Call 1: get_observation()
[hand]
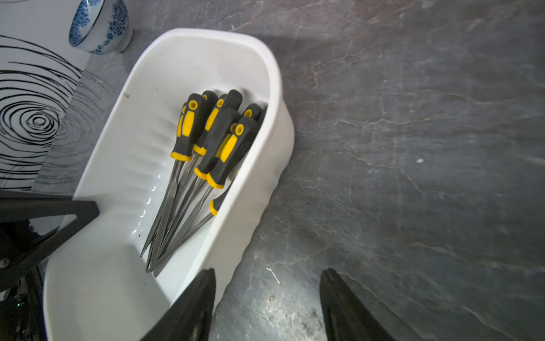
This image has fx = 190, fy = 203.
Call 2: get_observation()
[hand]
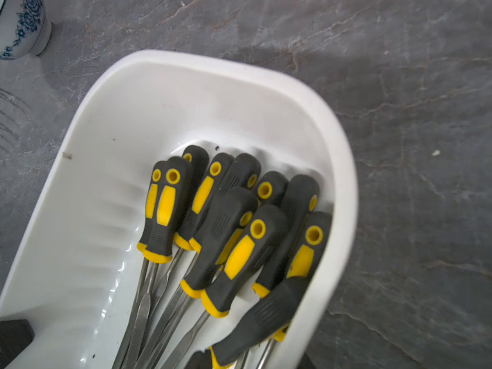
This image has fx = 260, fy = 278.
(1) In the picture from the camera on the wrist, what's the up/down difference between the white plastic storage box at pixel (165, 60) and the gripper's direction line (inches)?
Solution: Up 3.6 in
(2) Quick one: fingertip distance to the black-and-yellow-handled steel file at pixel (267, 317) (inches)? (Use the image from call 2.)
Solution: Approximately 0.8 in
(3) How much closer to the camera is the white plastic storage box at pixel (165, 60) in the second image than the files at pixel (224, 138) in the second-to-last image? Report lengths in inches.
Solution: 1.2 in
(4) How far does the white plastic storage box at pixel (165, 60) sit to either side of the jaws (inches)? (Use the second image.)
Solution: Left 1.5 in
